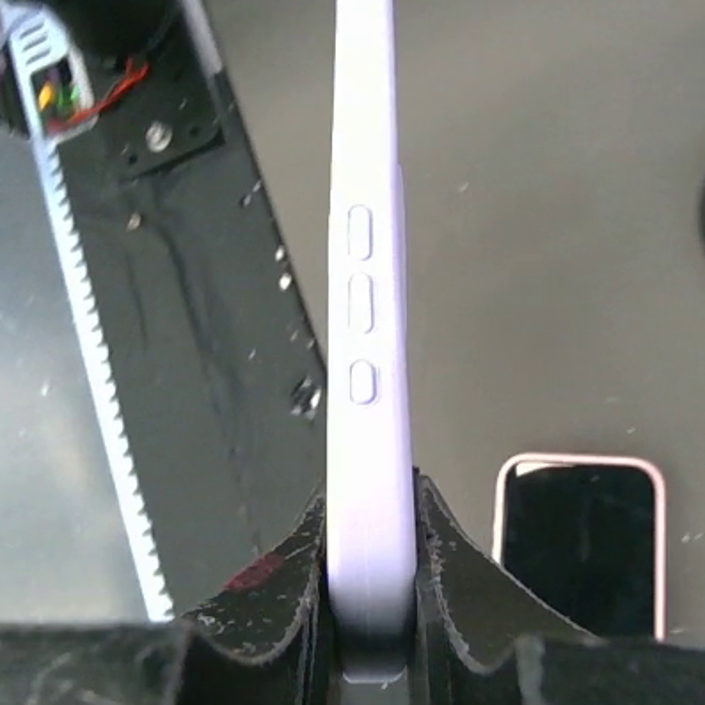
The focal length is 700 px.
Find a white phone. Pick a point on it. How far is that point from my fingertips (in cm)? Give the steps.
Where the fingertips would meet: pixel (382, 489), depth: about 14.9 cm
White phone: pixel (370, 494), depth: about 9.5 cm
Forward = object depth - fingertip depth = 9.5 - 14.9 = -5.4 cm
Right of the fingertips: about 0.0 cm
Down from the fingertips: about -0.7 cm
Total distance = sqrt(forward^2 + right^2 + down^2) = sqrt((-5.4)^2 + 0.0^2 + (-0.7)^2) = 5.4 cm
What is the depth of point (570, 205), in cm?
35.9
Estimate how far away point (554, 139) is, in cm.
36.7
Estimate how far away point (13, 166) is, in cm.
42.9
